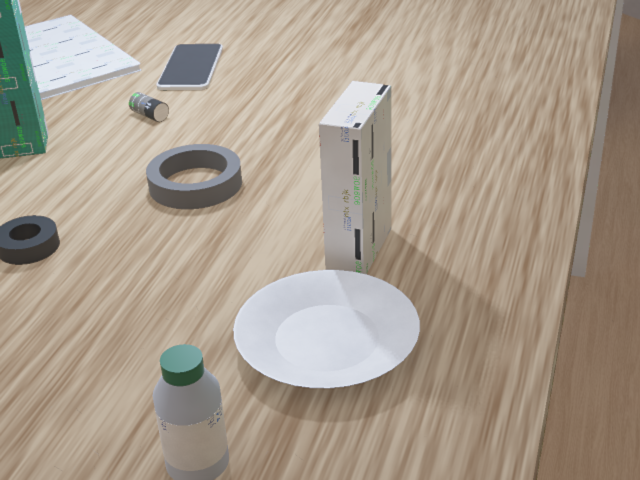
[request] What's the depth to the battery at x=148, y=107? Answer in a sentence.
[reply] The picture puts the battery at x=148, y=107 at a depth of 119.7cm.
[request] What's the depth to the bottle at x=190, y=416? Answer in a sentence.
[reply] The picture puts the bottle at x=190, y=416 at a depth of 66.8cm.
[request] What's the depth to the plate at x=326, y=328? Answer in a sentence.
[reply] The picture puts the plate at x=326, y=328 at a depth of 84.5cm.
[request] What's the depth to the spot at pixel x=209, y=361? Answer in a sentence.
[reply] The picture puts the spot at pixel x=209, y=361 at a depth of 82.1cm.
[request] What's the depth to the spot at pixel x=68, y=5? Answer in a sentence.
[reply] The picture puts the spot at pixel x=68, y=5 at a depth of 158.2cm.
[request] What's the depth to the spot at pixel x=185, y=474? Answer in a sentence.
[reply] The picture puts the spot at pixel x=185, y=474 at a depth of 70.0cm.
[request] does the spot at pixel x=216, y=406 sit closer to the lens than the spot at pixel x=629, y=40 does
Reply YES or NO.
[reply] YES.
